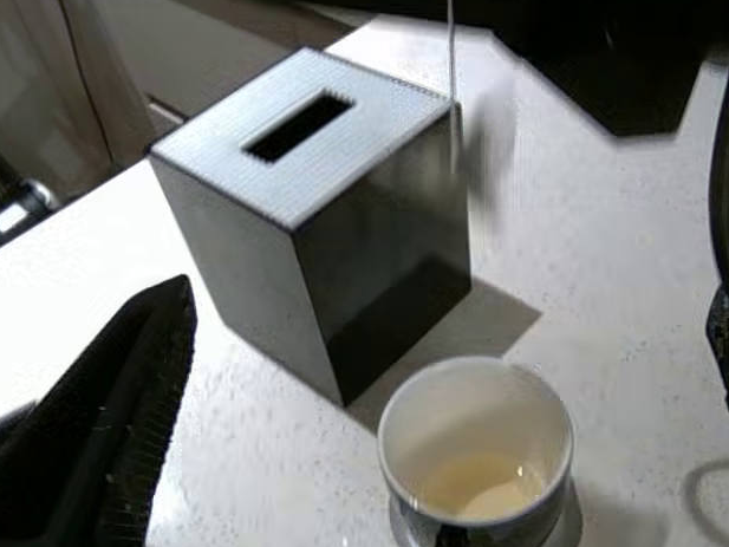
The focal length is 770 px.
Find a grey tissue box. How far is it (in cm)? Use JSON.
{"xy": [319, 206], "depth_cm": 38.9}
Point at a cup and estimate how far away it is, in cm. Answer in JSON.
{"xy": [476, 430], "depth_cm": 40.3}
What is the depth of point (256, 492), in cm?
46.4
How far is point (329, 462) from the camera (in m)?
0.47
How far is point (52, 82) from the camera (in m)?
1.69
